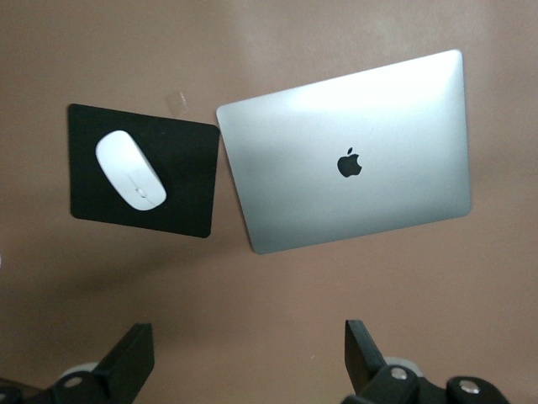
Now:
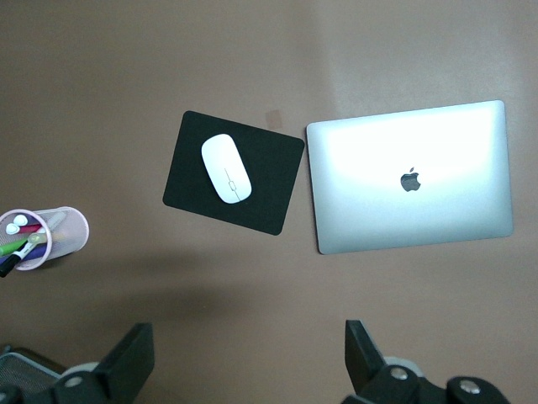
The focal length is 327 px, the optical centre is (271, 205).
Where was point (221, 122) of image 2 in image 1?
[113, 115]
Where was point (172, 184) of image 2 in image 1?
[76, 194]
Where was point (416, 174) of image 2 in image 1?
[355, 156]
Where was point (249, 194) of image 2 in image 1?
[164, 197]
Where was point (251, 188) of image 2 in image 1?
[165, 191]
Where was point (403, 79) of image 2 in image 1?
[332, 32]
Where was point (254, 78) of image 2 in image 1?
[142, 52]
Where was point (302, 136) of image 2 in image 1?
[214, 122]
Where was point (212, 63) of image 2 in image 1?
[84, 37]
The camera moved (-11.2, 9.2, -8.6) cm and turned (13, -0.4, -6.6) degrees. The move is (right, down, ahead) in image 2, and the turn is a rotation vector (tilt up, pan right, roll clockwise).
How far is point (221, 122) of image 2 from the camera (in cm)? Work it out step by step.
Match in image 1: (113, 115)
Lens distortion: small
Corrected for the turn = (113, 115) rotated by (-13, 0.4, 6.6) degrees = (129, 175)
Parallax in x = 129 - 221 = -92 px
Pixels from centre = 129 - 271 = -142 px
Depth = (focal length · move right - pixels from centre · move ahead) / parallax = (327 · (-11.2) - (-142) · (-8.6)) / (-92) = (-3662.4 - 1221.2) / (-92) = -4883.6 / (-92) = 53.1 cm
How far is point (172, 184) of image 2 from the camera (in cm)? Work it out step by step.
Match in image 1: (76, 194)
Lens distortion: small
Corrected for the turn = (76, 194) rotated by (-13, 0.4, 6.6) degrees = (75, 246)
Parallax in x = 75 - 172 = -97 px
Pixels from centre = 75 - 271 = -196 px
Depth = (focal length · move right - pixels from centre · move ahead) / parallax = (327 · (-11.2) - (-196) · (-8.6)) / (-97) = (-3662.4 - 1685.6) / (-97) = -5348 / (-97) = 55.1 cm
